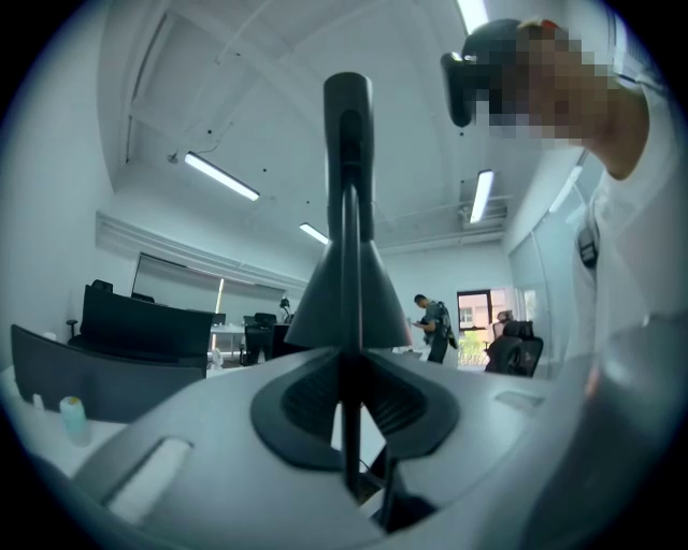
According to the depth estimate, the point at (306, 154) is 2.23 m from the camera.
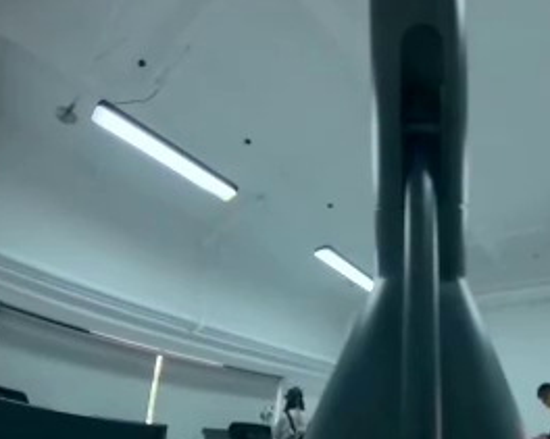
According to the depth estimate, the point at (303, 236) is 4.14 m from the camera.
